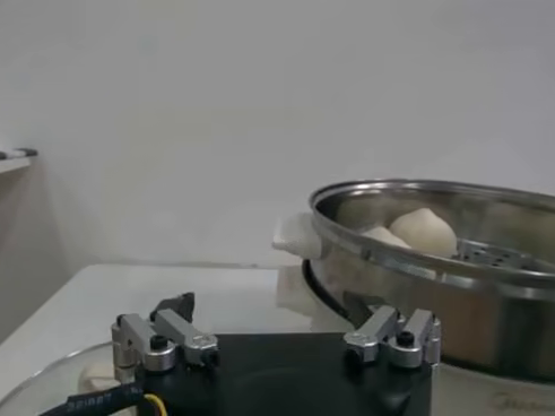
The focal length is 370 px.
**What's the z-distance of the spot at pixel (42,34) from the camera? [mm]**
About 605 millimetres.

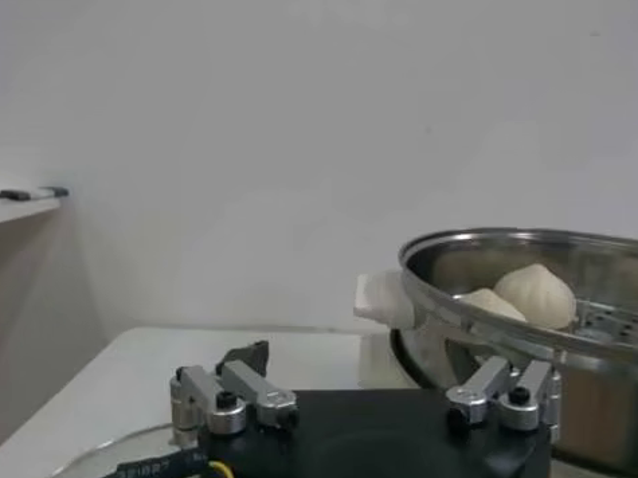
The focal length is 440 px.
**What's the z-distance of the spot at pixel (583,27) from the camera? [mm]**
About 597 millimetres.

